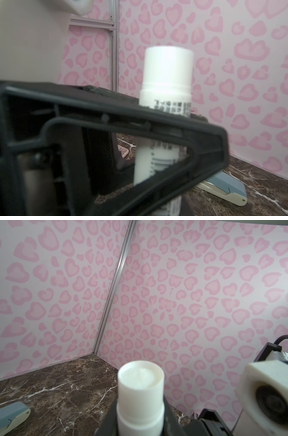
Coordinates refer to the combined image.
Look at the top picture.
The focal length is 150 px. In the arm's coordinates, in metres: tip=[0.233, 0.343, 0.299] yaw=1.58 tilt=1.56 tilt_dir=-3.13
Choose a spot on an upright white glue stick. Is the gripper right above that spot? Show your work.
Upright white glue stick: pixel (166, 79)
Where the gripper would land: (152, 187)
Gap right in the image ≈ 0.001 m
Gap up in the image ≈ -0.002 m
Image right, in the arm's axes = (cos(yaw), sin(yaw)) = (cos(1.58), sin(1.58)) = (-0.009, 1.000)
Image up, in the arm's axes = (-sin(yaw), cos(yaw)) = (-1.000, -0.009)
Move = gap right * image right + gap up * image up = 0.001 * (-0.009, 1.000) + (-0.002) * (-1.000, -0.009) = (0.002, 0.001) m
New position = tip + move = (0.233, 0.343) + (0.002, 0.001) = (0.235, 0.344) m
Distance to move = sqrt(0.002^2 + 0.001^2) = 0.002 m
Lined up (within 0.02 m)? 0.002 < 0.02, so yes
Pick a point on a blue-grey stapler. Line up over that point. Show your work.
Blue-grey stapler: pixel (225, 189)
Where the gripper would land: (152, 187)
Gap right in the image ≈ 0.226 m
Gap up in the image ≈ 0.198 m
Image right, in the arm's axes = (cos(yaw), sin(yaw)) = (cos(1.58), sin(1.58)) = (-0.009, 1.000)
Image up, in the arm's axes = (-sin(yaw), cos(yaw)) = (-1.000, -0.009)
Move = gap right * image right + gap up * image up = 0.226 * (-0.009, 1.000) + 0.198 * (-1.000, -0.009) = (-0.200, 0.224) m
New position = tip + move = (0.233, 0.343) + (-0.200, 0.224) = (0.033, 0.567) m
Distance to move = sqrt((-0.200)^2 + 0.224^2) = 0.300 m
Lined up before moving (within 0.02 m)? 0.300 >= 0.02, so no
